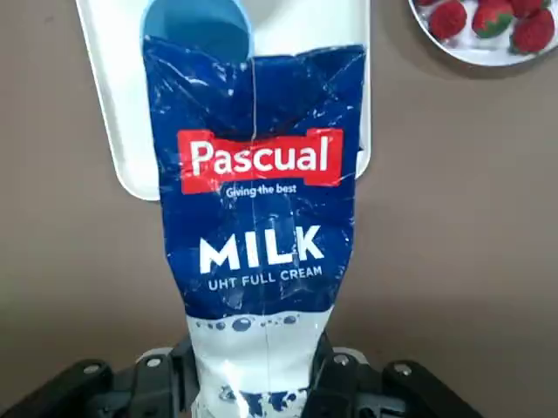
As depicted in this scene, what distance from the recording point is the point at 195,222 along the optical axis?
98 millimetres

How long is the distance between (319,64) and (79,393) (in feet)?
0.362

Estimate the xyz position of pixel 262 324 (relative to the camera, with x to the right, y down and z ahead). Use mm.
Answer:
(-6, 37, 108)

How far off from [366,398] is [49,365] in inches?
19.98

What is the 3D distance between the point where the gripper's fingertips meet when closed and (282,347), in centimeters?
4.6

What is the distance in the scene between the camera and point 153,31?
235 millimetres

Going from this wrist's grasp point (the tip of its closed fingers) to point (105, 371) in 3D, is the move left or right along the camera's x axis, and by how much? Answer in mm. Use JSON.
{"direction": "left", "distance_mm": 45}

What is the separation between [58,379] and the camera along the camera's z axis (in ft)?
0.324

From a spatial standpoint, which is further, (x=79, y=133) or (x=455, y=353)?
(x=455, y=353)

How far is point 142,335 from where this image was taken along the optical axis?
0.429m

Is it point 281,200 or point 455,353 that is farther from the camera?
point 455,353

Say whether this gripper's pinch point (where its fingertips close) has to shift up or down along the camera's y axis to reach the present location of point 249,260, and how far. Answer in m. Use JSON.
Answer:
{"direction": "up", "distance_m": 0.039}

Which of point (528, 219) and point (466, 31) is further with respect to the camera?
point (528, 219)

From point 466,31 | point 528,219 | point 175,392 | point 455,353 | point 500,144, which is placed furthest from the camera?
point 455,353

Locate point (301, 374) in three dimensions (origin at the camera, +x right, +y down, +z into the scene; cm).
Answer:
(0.7, 5.6, 11.4)

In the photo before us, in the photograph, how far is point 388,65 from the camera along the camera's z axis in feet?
1.079

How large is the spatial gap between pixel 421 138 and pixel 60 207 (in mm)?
402

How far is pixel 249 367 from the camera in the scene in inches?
4.39

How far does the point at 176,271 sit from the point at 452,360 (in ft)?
1.509

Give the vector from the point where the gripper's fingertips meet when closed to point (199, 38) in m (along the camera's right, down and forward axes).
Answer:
(-0.055, -0.190, 0.108)

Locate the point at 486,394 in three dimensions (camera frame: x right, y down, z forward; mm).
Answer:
(279, 249, 453)

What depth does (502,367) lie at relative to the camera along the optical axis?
0.440m

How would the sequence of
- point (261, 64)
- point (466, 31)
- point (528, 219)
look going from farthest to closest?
point (528, 219) > point (466, 31) > point (261, 64)

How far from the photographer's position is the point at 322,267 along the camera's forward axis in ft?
0.348

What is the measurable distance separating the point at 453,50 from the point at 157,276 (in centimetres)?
39.4

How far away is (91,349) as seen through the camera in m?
0.436

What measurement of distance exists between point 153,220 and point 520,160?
0.405 m
